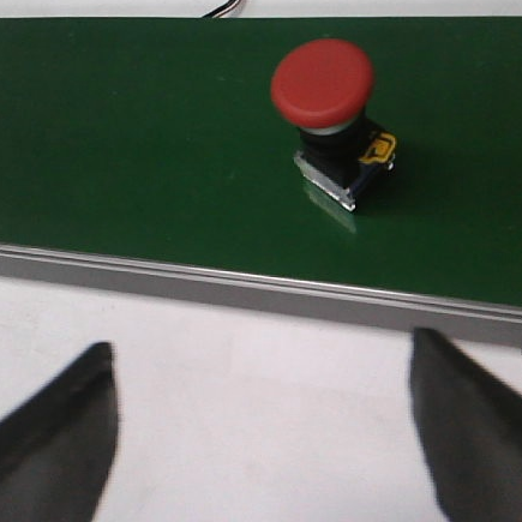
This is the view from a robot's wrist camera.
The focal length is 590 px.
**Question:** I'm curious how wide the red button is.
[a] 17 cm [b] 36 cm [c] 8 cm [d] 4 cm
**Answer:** [d] 4 cm

